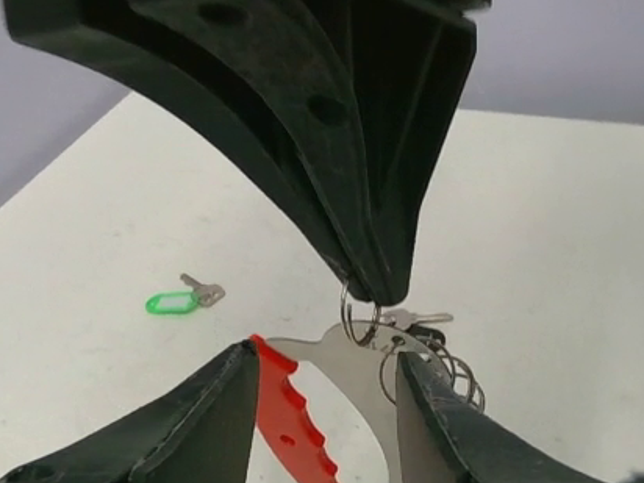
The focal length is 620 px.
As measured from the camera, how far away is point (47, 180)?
716mm

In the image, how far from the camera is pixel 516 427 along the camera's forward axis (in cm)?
39.0

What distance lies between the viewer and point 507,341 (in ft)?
1.45

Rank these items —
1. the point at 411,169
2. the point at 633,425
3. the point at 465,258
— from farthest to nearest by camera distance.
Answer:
the point at 465,258, the point at 633,425, the point at 411,169

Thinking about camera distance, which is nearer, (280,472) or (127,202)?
(280,472)

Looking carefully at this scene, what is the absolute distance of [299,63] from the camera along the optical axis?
109mm

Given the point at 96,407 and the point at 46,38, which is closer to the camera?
the point at 46,38

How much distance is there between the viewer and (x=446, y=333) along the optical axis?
45.6 centimetres

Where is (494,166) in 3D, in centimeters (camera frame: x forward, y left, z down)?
(59.7, -16.8, -7.2)

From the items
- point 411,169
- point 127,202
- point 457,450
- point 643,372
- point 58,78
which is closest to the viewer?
point 457,450

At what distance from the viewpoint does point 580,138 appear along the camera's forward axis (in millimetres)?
609

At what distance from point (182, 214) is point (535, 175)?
1.132 ft

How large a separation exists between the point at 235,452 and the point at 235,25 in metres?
0.08

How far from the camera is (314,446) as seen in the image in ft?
0.79

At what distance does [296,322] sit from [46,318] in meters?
0.23

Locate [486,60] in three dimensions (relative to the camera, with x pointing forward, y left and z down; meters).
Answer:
(0.690, -0.183, -0.200)

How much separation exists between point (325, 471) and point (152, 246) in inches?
15.34

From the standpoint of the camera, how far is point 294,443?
248 mm

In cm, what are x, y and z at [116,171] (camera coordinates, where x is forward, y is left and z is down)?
(70.6, 23.0, -7.8)

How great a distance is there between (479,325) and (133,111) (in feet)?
1.80

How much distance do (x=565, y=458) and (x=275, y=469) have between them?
18.5cm

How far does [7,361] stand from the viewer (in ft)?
1.69

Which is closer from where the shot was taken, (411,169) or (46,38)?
(46,38)
